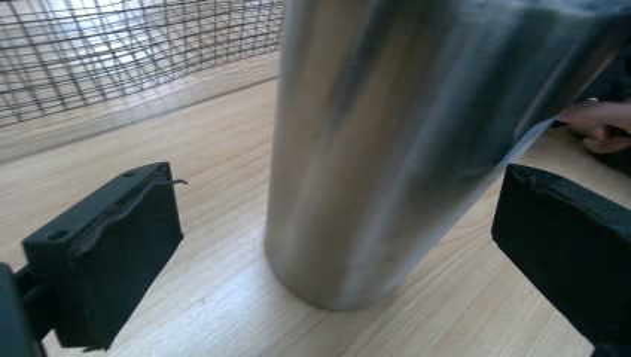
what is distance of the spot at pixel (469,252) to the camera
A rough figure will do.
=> 21 centimeters
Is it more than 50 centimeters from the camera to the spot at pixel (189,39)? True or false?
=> false
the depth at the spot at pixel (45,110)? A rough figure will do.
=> 23 centimeters
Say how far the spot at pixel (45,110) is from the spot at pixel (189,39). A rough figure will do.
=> 14 centimeters
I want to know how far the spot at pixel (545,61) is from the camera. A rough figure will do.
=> 7 centimeters
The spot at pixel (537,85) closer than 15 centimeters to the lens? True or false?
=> true
